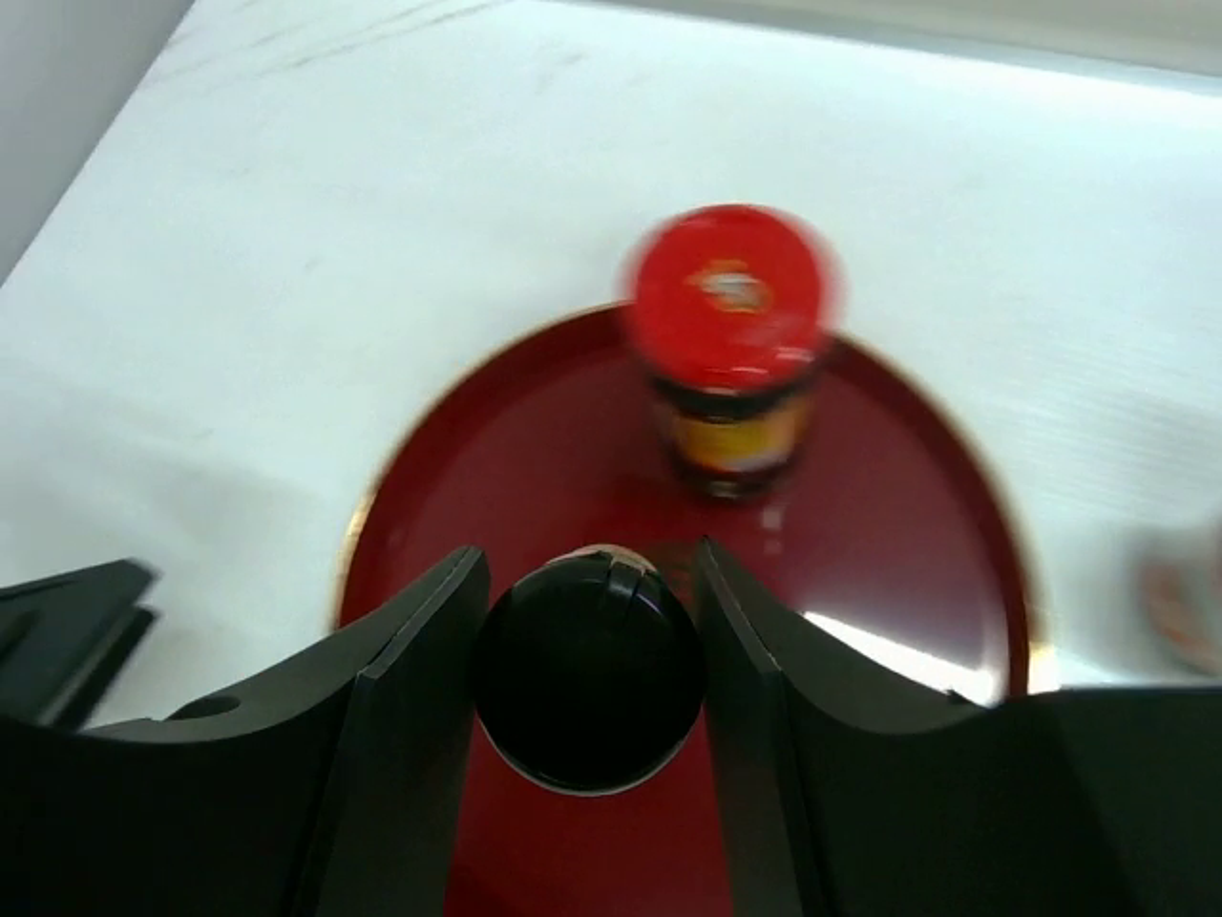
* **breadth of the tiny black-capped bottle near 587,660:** 3.9 cm.
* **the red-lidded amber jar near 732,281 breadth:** 6.0 cm.
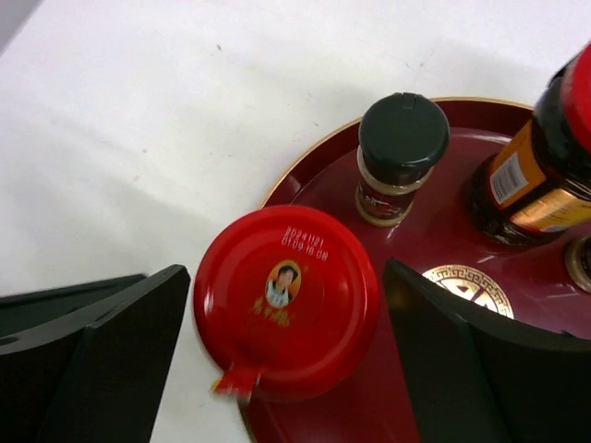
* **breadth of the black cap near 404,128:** 4.0 cm.
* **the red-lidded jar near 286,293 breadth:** 6.3 cm.
